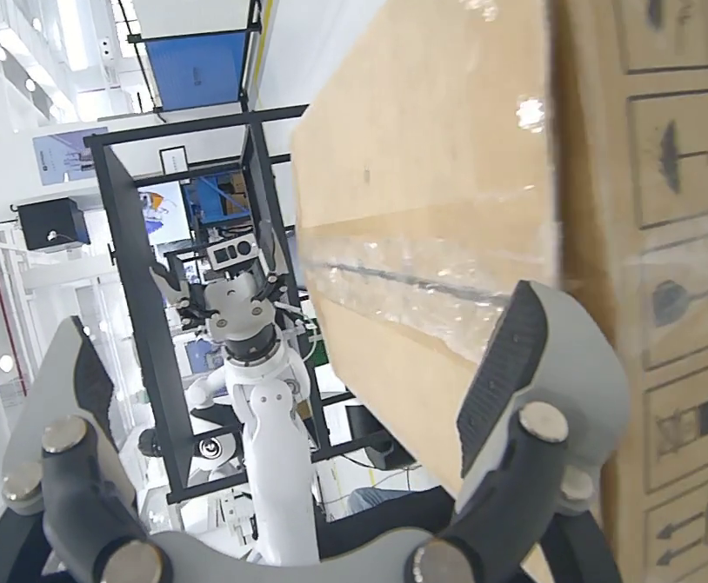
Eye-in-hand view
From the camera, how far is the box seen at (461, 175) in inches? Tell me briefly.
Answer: I'd estimate 5.9 in.
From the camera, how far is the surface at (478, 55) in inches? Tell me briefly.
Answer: I'd estimate 5.0 in.
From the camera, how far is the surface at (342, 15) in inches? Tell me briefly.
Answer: I'd estimate 79.6 in.
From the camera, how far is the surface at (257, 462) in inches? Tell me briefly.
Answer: I'd estimate 20.1 in.
